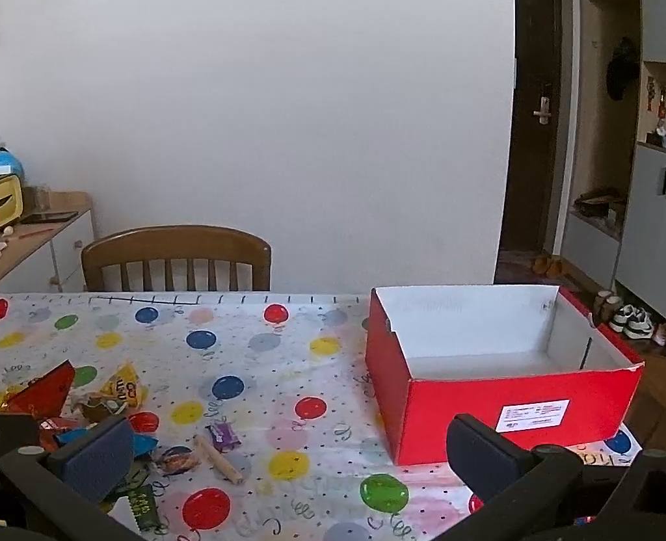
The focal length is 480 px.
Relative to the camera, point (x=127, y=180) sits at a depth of 1.341 metres.
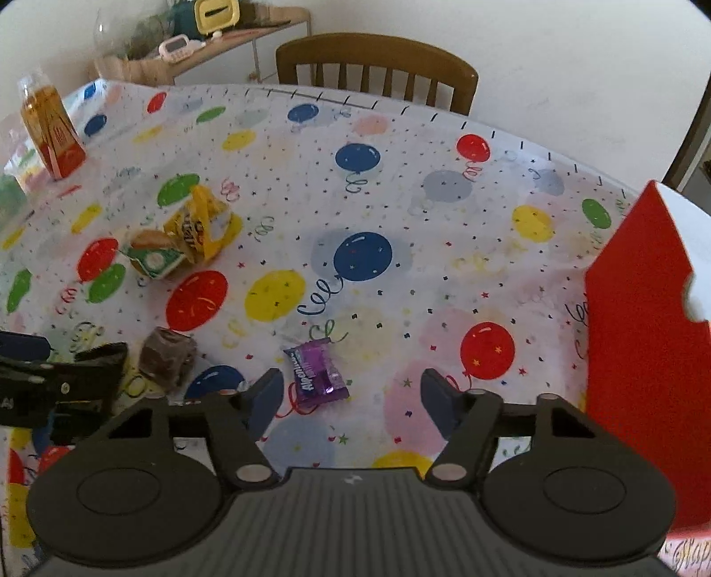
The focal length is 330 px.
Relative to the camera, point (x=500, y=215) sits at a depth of 0.262 metres.
